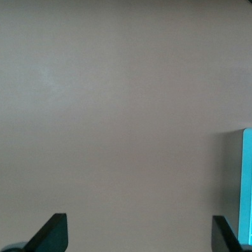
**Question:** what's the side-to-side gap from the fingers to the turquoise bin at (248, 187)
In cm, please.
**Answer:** It's 20.6 centimetres to the right.

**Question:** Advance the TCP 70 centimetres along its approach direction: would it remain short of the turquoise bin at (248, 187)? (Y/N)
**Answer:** N

